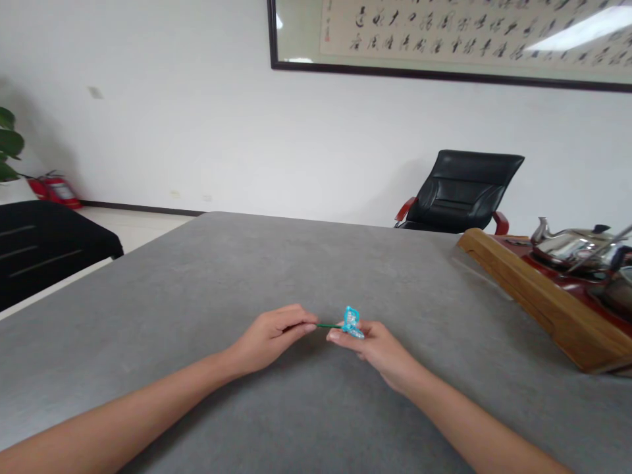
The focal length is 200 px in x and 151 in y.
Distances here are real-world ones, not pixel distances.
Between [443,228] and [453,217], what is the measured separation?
13.0cm

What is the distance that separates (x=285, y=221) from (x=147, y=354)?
0.604 metres

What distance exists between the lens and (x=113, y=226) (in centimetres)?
243.2

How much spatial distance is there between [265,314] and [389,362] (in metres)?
0.175

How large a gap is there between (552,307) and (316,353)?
44.6cm

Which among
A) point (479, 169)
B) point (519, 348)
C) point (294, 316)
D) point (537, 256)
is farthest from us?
point (479, 169)

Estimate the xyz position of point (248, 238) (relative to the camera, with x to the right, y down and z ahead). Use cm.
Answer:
(-20.8, 0.5, 65.5)

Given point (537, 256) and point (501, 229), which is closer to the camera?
point (537, 256)

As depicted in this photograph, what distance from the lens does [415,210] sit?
157.4 cm

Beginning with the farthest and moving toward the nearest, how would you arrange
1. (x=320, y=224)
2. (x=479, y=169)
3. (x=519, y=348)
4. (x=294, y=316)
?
(x=479, y=169)
(x=320, y=224)
(x=519, y=348)
(x=294, y=316)

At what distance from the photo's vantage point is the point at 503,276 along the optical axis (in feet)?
1.546

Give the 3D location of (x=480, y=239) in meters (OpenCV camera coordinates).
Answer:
(0.489, 0.008, 0.576)

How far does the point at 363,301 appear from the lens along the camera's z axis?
41.3 cm

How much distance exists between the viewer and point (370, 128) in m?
1.895

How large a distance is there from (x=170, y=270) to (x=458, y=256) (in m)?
0.778

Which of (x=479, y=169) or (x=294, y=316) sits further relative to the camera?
(x=479, y=169)

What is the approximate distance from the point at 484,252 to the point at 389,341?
48.0cm

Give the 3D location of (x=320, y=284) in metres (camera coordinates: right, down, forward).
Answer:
(0.013, 0.139, 0.456)

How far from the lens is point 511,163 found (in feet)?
4.142

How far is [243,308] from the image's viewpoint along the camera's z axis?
1.274 ft

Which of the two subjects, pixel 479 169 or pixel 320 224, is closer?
pixel 320 224

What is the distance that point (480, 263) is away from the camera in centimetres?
56.2

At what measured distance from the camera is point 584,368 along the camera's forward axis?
0.969ft
